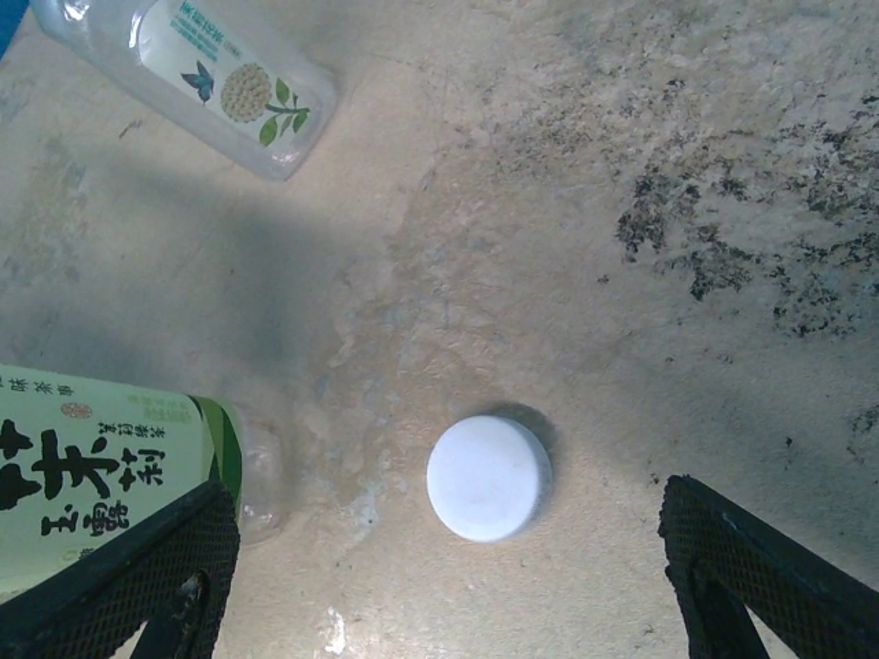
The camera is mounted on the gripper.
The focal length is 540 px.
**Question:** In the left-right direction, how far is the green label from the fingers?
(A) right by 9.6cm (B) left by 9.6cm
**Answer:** B

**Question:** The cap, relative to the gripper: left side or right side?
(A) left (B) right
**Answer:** B

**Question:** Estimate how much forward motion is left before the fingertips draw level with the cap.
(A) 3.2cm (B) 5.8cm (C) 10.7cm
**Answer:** B

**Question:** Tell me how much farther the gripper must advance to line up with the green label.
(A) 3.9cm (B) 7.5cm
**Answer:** A

